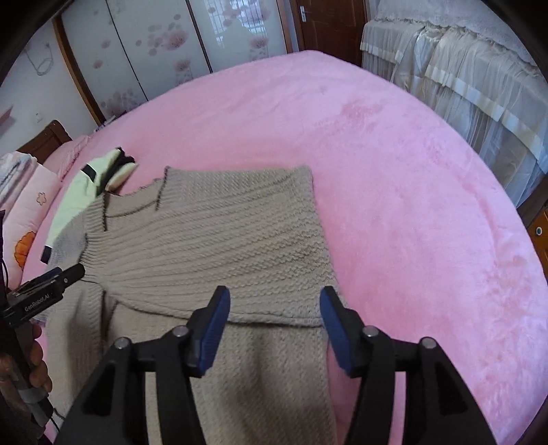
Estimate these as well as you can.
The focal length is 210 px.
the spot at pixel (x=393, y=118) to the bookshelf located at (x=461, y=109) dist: not in the image
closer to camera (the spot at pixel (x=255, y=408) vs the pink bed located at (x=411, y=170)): the spot at pixel (x=255, y=408)
